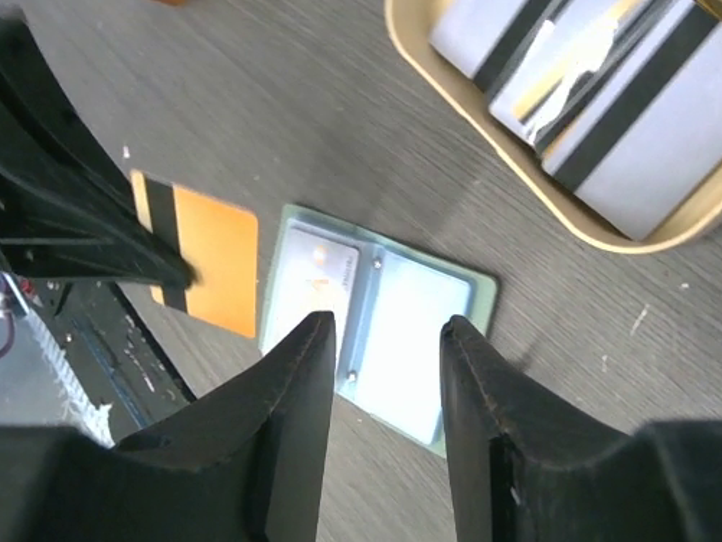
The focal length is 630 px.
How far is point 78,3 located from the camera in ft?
1.888

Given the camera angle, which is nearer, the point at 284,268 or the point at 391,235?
the point at 391,235

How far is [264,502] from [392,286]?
28.2cm

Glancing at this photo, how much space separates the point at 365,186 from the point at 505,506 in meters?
0.319

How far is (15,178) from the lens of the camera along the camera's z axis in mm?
239

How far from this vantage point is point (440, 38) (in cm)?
31.5

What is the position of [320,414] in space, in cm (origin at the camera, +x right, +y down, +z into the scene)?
(-0.7, 2.7, 11.8)

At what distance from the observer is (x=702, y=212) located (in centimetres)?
24.5

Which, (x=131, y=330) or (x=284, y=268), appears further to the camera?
(x=131, y=330)

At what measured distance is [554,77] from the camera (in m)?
0.259

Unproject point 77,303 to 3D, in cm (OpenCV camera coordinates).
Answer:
(-26.2, 3.0, 59.1)

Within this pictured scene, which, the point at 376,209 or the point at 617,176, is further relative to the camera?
the point at 376,209

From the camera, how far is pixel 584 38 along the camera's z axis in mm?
252

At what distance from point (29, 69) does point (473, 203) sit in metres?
0.209

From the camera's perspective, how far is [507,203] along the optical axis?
31.3 cm

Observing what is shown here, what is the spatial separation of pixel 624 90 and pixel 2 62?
24.0cm

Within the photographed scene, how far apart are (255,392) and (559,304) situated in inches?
9.11

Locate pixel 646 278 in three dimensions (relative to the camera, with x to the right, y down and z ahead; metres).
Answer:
(0.128, 0.004, 0.272)

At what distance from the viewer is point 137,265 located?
0.274 m

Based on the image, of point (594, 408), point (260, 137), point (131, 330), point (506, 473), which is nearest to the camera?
point (506, 473)

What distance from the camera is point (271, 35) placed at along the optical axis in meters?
0.416

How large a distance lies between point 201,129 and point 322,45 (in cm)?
12.9

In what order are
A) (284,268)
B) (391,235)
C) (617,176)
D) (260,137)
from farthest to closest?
(260,137) → (284,268) → (391,235) → (617,176)
